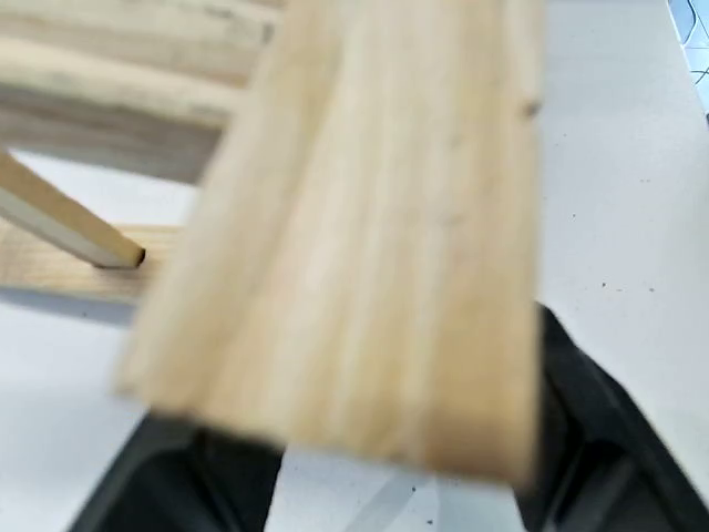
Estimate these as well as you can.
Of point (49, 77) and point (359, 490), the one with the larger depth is point (359, 490).
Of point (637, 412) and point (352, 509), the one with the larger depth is point (352, 509).
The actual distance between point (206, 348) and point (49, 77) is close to 2 inches.
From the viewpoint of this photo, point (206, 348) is 2 inches away.
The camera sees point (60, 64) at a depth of 2 inches.
